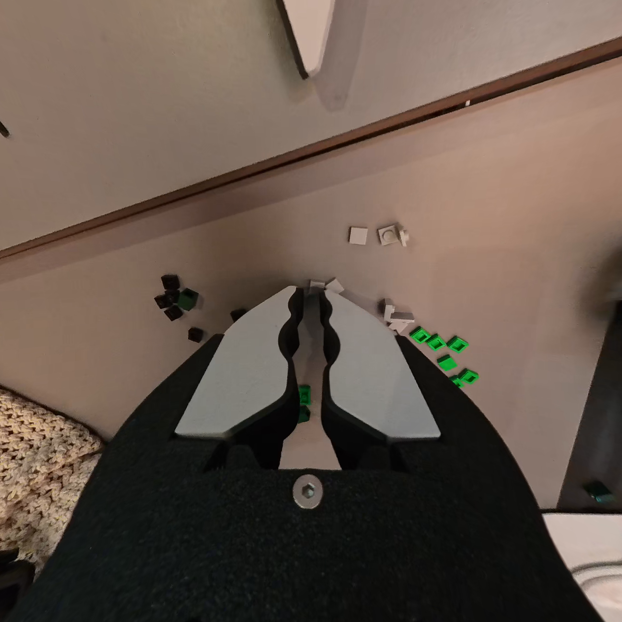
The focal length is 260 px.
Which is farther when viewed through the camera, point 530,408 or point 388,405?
point 530,408

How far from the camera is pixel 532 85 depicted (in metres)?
0.095

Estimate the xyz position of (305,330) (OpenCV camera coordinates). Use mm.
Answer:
(-4, 12, 162)

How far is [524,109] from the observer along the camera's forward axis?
0.098 meters

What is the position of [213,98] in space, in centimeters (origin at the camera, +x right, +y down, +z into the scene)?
(-3.3, -7.1, 8.7)

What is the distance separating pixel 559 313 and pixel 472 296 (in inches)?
1.73

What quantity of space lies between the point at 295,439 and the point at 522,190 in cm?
21.4

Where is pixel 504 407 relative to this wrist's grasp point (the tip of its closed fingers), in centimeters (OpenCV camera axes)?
(12.3, 7.1, 2.3)

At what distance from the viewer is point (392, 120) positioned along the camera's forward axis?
0.091 m

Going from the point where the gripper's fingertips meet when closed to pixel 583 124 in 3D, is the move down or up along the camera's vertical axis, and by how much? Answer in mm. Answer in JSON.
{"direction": "up", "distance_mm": 60}

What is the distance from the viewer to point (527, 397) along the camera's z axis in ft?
0.527

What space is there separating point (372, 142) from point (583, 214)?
0.095 meters

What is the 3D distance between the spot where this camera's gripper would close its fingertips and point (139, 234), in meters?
0.103

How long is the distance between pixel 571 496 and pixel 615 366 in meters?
0.127

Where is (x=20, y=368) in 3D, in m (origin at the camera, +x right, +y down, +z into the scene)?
(-0.249, 0.049, 0.224)

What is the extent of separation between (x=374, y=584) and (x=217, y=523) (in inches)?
1.05

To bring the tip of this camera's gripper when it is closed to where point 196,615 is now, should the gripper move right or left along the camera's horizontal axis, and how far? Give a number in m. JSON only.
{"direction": "left", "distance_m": 0.016}

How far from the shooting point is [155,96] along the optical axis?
0.089 m

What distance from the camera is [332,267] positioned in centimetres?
13.9

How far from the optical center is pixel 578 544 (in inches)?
8.56

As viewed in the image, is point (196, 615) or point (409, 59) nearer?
point (196, 615)

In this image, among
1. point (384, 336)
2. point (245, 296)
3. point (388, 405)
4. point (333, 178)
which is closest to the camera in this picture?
point (388, 405)

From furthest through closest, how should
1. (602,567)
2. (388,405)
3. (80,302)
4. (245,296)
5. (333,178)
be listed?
(602,567) → (80,302) → (245,296) → (333,178) → (388,405)

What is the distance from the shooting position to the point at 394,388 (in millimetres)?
75

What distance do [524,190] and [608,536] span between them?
0.288m

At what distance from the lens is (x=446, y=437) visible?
0.206ft
